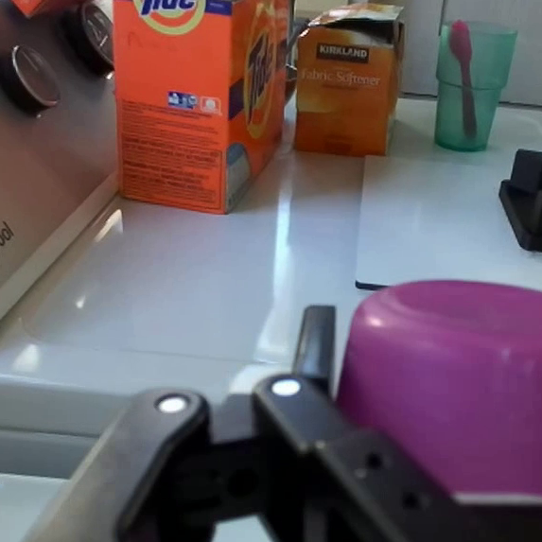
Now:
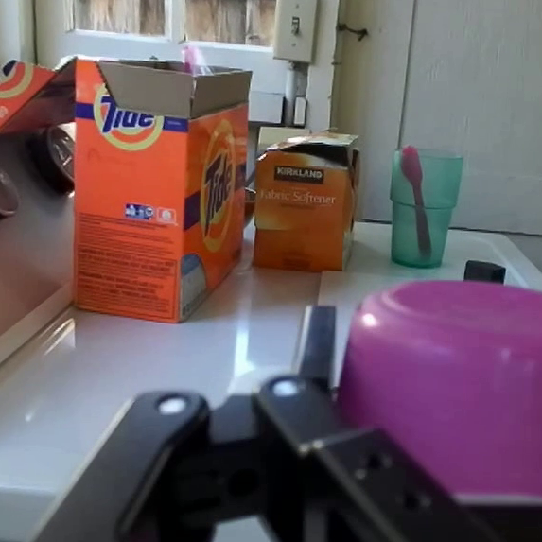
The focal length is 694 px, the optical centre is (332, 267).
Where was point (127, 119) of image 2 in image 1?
[167, 0]
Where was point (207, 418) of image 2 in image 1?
on the gripper
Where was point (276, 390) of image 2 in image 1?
on the gripper
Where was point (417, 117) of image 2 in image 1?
out of view
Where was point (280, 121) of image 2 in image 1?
out of view
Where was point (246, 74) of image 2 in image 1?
out of view
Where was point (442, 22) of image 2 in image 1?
out of view
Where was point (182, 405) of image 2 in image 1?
on the gripper
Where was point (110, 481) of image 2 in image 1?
on the gripper
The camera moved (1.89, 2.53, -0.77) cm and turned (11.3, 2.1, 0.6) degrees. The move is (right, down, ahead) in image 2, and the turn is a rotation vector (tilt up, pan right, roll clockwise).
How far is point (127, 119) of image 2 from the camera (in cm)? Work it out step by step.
Match in image 1: (167, 0)
Lens distortion: small
With the camera's turn undone = (167, 0) rotated by (-11.3, -2.1, -0.6) degrees = (147, 148)
Parallax in y = 148 - 119 = 29 px
Pixels from centre = 148 - 267 = -119 px
Depth = (focal length * move down - pixels from centre * move ahead) / parallax = (694 * 2.53 - (-119) * (-0.77)) / 29 = (1755.82 - 91.63) / 29 = 1664.19 / 29 = 57.4 cm
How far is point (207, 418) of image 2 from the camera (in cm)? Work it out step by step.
Match in image 1: it moves with the camera, so can't triangulate
Depth by eye ≈ 11.3 cm
